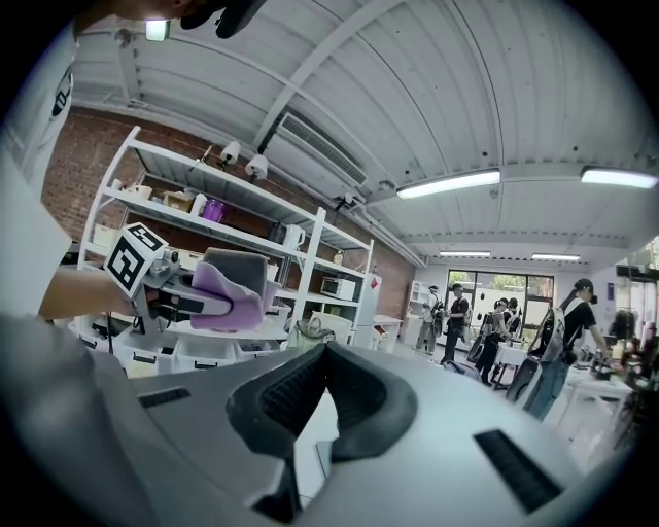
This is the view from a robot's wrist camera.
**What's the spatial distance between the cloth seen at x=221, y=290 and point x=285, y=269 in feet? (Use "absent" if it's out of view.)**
Roughly 6.2 ft.

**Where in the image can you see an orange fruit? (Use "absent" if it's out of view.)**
absent

